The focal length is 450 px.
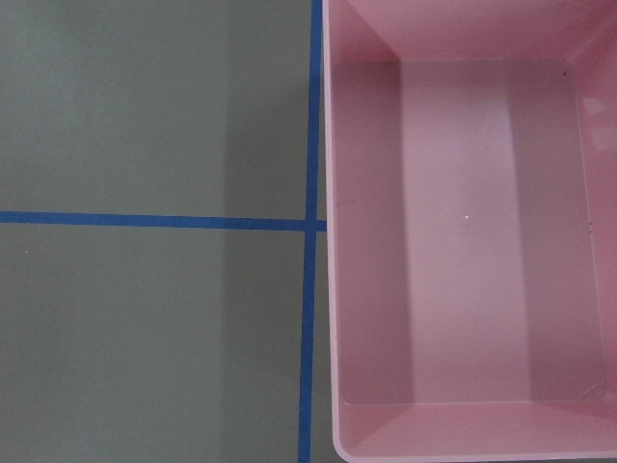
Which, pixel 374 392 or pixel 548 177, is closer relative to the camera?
pixel 374 392

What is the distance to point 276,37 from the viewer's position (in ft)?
1.358

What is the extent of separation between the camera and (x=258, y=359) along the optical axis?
0.372 metres

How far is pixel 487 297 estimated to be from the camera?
0.377 m

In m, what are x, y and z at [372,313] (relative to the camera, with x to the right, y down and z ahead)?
(0.053, 0.066, 0.376)

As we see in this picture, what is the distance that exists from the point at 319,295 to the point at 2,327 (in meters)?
0.268

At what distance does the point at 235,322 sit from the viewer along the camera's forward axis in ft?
1.235

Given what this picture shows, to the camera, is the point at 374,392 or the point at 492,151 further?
the point at 492,151

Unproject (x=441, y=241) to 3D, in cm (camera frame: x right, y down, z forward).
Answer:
(11.3, 0.6, 38.4)

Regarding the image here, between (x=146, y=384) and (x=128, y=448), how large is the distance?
0.168ft

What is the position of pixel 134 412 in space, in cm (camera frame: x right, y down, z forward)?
(-14.2, 14.5, 36.6)

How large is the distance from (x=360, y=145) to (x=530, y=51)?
174 millimetres

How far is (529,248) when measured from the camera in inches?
15.09

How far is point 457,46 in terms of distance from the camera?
0.391 m

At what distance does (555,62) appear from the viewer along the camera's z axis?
1.335 feet

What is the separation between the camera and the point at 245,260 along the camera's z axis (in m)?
0.384

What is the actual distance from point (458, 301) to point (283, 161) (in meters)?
0.192

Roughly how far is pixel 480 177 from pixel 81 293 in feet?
1.171

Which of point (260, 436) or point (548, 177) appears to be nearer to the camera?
point (260, 436)

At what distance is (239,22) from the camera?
0.416 meters

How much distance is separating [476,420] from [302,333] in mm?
148
